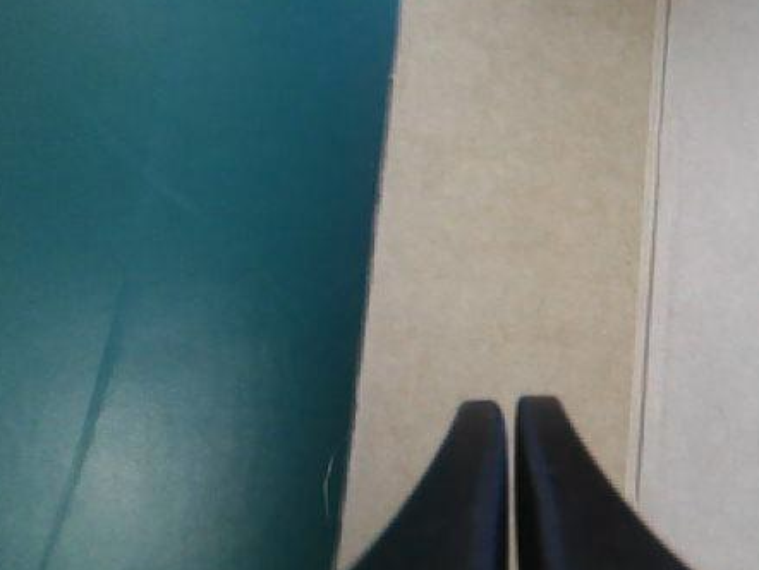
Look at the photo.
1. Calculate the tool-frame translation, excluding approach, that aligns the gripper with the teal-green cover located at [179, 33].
left 0.101 m / up 0.038 m
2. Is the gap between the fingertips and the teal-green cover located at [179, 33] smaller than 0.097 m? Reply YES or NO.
NO
